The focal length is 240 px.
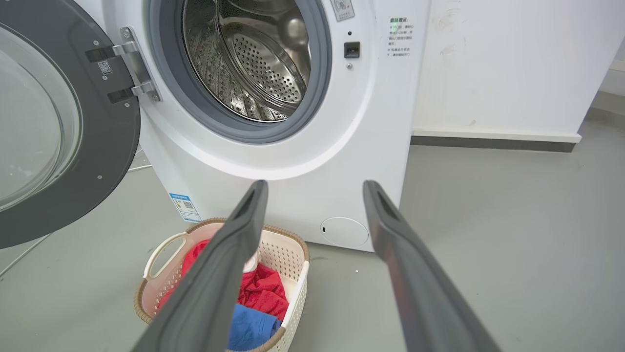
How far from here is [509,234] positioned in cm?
62.8

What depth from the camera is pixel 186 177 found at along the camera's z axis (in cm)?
61.0

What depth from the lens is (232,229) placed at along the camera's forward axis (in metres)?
0.09

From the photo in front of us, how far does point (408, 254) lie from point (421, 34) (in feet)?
1.07

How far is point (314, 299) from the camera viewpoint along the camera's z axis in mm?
550

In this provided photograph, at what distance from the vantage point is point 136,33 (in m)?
0.43

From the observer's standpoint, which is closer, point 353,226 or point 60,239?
point 353,226

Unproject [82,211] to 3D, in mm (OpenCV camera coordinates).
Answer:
(-461, 76, 474)

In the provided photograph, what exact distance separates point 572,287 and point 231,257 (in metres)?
0.77

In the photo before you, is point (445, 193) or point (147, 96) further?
point (445, 193)

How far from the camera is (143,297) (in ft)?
1.42

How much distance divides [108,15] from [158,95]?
0.502 ft

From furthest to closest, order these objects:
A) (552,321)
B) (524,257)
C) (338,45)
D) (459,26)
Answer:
(459,26), (524,257), (552,321), (338,45)

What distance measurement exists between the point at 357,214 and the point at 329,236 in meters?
0.11

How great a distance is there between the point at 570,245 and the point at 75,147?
111.6 cm

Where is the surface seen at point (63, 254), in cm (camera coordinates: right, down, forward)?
(-78.0, 25.6, 72.8)

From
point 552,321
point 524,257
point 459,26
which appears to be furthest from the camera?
point 459,26

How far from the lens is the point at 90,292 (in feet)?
2.00

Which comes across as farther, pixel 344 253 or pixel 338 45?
pixel 344 253

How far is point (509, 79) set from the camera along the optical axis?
799 millimetres

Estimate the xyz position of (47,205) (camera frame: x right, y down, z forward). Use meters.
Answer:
(-0.484, 0.058, 0.424)

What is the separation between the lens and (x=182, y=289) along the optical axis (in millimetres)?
64

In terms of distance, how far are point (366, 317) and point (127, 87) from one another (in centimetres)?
66.4
